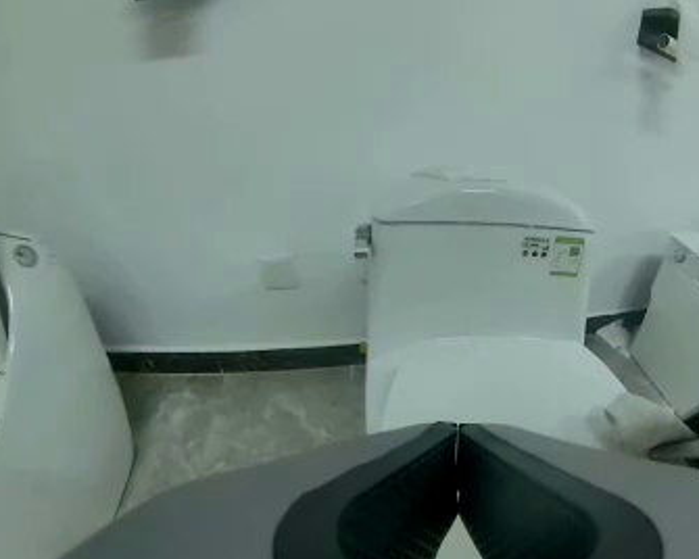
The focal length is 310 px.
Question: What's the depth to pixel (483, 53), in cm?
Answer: Around 54.6 cm.

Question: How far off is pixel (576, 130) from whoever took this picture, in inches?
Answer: Roughly 23.9 in from the viewpoint.

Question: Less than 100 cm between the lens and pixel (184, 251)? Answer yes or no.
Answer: yes

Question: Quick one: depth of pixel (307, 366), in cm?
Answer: I'd estimate 103.0 cm.

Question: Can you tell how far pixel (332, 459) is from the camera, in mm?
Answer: That's 86 mm.

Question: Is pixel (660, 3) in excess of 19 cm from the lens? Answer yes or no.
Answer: yes

